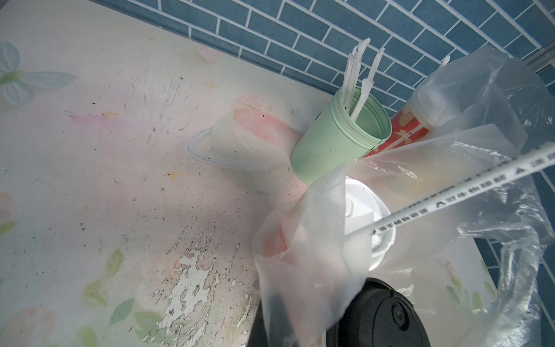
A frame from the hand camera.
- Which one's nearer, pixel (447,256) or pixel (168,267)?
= pixel (168,267)
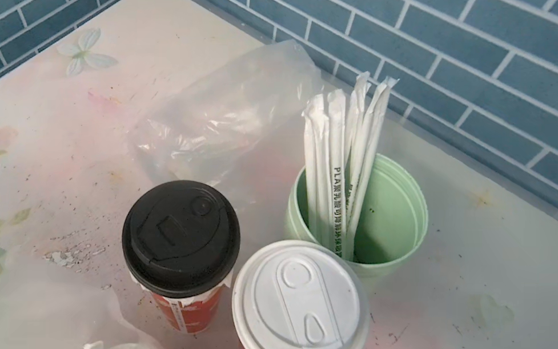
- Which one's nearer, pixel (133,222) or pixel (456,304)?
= pixel (133,222)
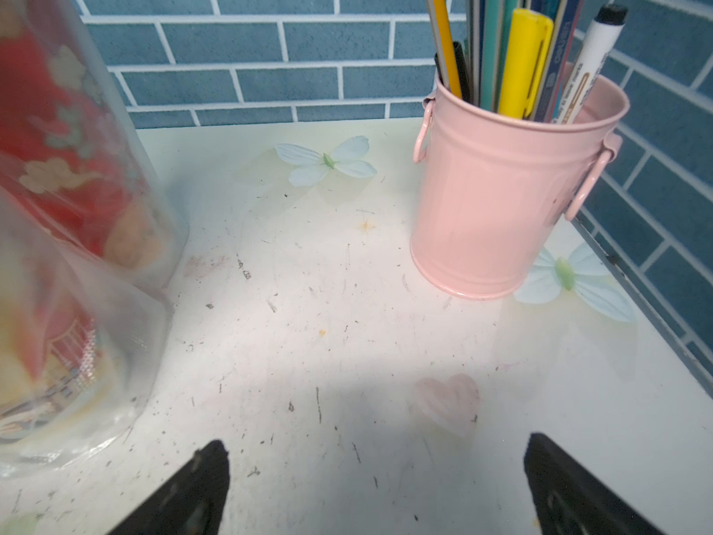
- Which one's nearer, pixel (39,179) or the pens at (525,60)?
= pens at (525,60)
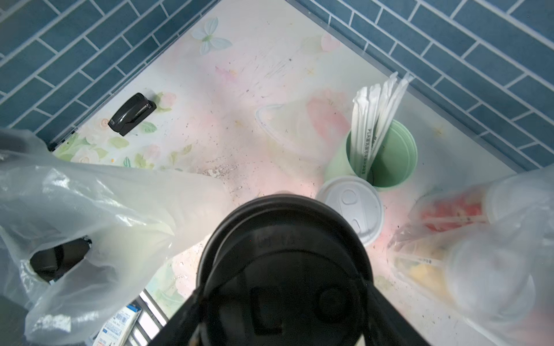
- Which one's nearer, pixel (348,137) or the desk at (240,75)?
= pixel (348,137)
